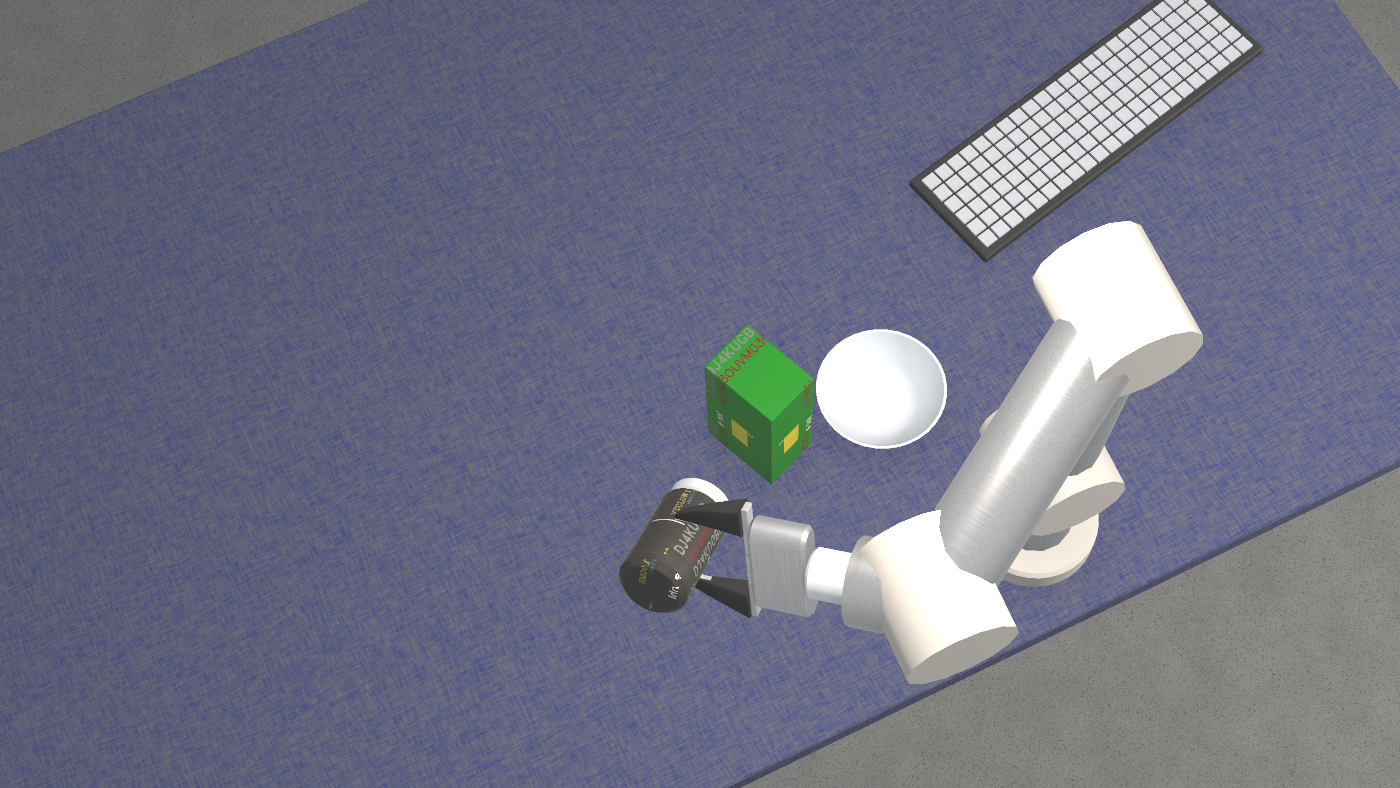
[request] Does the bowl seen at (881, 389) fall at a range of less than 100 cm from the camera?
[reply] No
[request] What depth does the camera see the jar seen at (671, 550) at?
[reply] 187 cm
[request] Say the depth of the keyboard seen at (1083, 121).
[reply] 248 cm
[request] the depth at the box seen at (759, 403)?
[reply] 217 cm
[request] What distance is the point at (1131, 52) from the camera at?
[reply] 251 cm
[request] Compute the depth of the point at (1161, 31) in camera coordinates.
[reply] 252 cm
